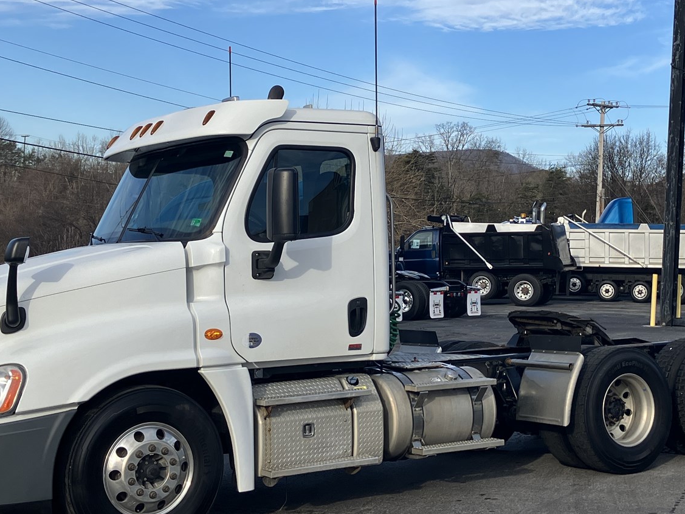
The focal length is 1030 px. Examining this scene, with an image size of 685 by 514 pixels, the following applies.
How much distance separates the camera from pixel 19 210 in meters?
63.1

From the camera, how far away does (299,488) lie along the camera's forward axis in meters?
7.93

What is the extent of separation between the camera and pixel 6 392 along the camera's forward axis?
18.8 feet

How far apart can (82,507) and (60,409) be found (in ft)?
1.83

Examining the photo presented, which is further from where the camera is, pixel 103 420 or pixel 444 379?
pixel 444 379

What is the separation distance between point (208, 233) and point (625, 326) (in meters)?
20.1

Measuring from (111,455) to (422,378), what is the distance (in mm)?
2289

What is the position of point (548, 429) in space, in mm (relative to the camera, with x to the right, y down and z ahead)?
(1616, 1353, 8044)

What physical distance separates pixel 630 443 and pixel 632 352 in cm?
72

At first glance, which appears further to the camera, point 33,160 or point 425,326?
point 33,160

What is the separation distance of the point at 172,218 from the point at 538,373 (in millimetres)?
3152

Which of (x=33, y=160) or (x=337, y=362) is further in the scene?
(x=33, y=160)

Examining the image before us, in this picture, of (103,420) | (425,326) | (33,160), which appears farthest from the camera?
(33,160)

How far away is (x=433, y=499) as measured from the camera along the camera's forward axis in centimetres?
745

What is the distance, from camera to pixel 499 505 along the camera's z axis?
720cm

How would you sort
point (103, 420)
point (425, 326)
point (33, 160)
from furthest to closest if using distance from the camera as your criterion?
1. point (33, 160)
2. point (425, 326)
3. point (103, 420)

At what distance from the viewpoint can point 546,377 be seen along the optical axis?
7.94m

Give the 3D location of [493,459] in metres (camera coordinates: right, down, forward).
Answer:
(1.30, 1.74, 8.85)

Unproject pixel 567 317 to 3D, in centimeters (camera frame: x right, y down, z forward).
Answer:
(189, 51, 860)

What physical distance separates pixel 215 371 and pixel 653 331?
59.0 ft

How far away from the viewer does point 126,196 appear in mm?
7122

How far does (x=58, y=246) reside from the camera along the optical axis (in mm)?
53376

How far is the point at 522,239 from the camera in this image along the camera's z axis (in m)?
32.1
